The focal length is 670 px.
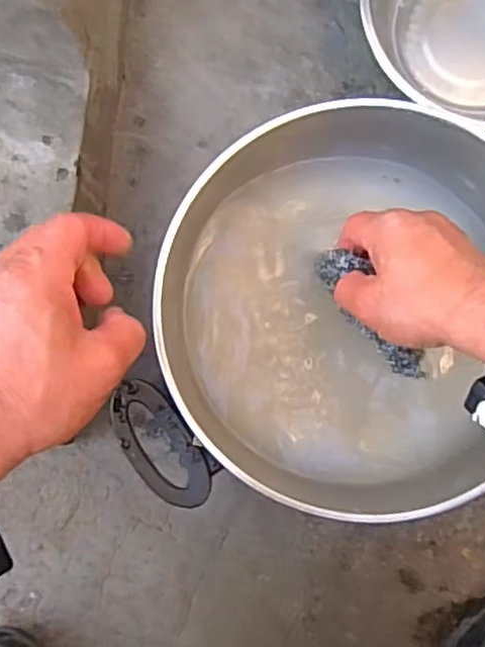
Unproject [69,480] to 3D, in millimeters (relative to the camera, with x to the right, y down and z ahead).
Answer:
(-172, 154, 658)

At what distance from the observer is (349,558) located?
0.650 m

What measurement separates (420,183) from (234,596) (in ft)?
1.371

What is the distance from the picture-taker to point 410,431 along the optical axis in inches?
21.33

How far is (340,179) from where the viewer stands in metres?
0.558

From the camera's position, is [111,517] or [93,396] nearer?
[93,396]

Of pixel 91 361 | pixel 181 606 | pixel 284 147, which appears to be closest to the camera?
pixel 91 361

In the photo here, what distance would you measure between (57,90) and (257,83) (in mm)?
215

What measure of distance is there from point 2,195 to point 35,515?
31.0cm

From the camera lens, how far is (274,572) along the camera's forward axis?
650 mm

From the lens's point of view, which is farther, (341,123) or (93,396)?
(341,123)

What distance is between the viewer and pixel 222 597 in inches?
25.55

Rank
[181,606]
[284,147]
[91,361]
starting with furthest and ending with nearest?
[181,606]
[284,147]
[91,361]

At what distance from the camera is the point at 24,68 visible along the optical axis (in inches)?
22.44

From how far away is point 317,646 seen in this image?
64.3 cm

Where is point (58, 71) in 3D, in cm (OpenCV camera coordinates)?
(-16.1, -22.0, 57.0)

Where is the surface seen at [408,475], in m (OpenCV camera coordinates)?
(0.131, 0.120, 0.542)

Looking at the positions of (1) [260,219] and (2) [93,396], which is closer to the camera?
(2) [93,396]

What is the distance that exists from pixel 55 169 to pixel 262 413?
27.6 centimetres

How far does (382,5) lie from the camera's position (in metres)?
0.639

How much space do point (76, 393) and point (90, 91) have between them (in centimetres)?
35.0

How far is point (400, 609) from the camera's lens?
0.647 m

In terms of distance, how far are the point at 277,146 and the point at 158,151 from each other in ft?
0.638
